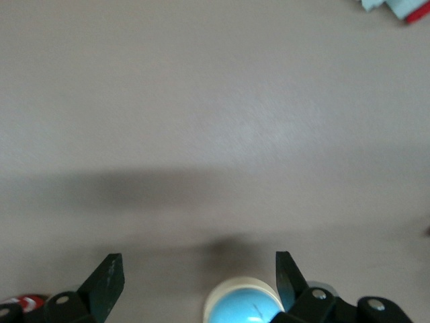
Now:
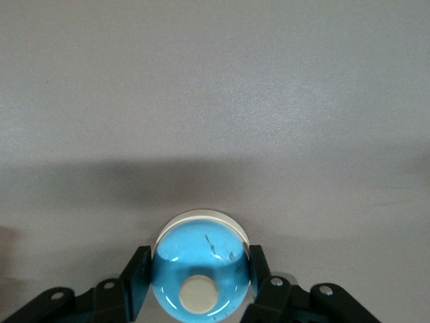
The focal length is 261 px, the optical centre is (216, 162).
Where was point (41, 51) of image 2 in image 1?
[99, 155]
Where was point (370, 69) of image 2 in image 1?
[359, 163]
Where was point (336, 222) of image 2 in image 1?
[336, 284]
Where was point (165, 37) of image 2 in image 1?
[198, 142]
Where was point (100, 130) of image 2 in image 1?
[146, 216]
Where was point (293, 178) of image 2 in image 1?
[301, 250]
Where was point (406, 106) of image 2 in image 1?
[388, 191]
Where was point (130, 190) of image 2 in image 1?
[170, 264]
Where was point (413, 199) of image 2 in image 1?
[397, 264]
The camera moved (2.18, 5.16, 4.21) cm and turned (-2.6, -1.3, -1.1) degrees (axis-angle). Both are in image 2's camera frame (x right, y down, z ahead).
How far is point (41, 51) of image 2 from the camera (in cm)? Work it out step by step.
In image 1: (99, 155)
Lens distortion: small
Without the rotation = (99, 155) rotated by (2.6, 1.3, 1.1) degrees = (106, 141)
Shift in y = 141 - 51 = 90 px
Pixels from centre = 141 - 162 = -21 px
Depth = (focal length * move down - pixels from centre * move ahead) / shift = (261 * 5.16 - (-21) * 4.21) / 90 = (1346.76 - (-88.41)) / 90 = 1435.17 / 90 = 15.9 cm
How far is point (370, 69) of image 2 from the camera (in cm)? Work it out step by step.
In image 1: (359, 163)
Lens distortion: small
Without the rotation = (359, 163) rotated by (2.6, 1.3, 1.1) degrees = (367, 154)
Shift in y = 154 - 69 = 85 px
Pixels from centre = 154 - 162 = -8 px
Depth = (focal length * move down - pixels from centre * move ahead) / shift = (261 * 5.16 - (-8) * 4.21) / 85 = (1346.76 - (-33.68)) / 85 = 1380.44 / 85 = 16.2 cm
